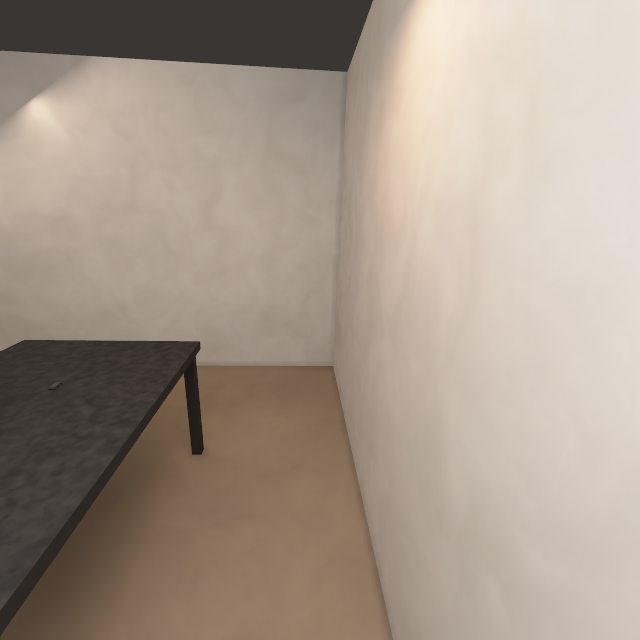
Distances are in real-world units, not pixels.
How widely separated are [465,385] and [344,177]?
2.422 meters

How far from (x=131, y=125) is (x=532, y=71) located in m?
3.063

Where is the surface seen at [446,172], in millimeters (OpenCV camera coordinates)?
(319, -372, 859)

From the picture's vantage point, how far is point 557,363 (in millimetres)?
485

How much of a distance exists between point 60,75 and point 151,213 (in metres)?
1.126

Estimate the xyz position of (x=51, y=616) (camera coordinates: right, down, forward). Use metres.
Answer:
(-1.028, 1.135, 1.303)

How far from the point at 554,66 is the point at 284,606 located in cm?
181.2

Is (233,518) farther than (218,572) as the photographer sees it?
Yes

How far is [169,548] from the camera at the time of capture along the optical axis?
5.171 ft

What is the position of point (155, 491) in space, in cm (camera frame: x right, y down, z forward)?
(-91.1, 95.0, 188.5)

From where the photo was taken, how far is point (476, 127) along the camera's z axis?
716mm

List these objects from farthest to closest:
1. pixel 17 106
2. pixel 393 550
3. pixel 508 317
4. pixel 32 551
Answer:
pixel 17 106 → pixel 393 550 → pixel 32 551 → pixel 508 317

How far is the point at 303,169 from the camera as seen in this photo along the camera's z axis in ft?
9.459

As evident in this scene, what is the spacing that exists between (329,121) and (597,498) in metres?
3.008

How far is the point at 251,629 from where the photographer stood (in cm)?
128.4

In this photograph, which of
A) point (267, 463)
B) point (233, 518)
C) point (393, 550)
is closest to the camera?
point (393, 550)

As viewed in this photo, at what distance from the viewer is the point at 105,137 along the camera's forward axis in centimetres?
272.3

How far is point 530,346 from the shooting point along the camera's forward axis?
54.2 cm

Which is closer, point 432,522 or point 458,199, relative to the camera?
point 458,199

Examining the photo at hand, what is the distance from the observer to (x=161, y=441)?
2283mm

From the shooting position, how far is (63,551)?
154.6 centimetres

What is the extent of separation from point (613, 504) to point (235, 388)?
282.6cm
